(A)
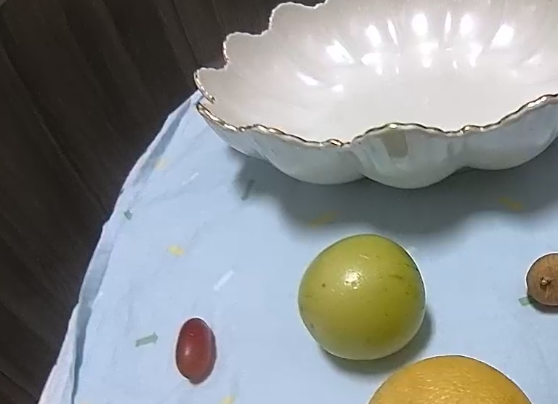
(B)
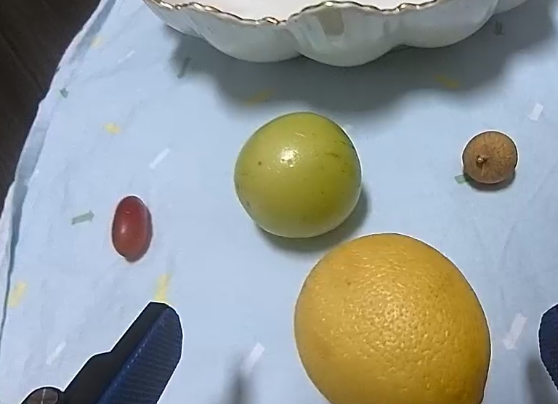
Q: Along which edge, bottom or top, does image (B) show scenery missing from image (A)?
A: Bottom.
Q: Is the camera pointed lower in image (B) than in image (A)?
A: Yes.
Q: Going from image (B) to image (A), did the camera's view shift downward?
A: No.
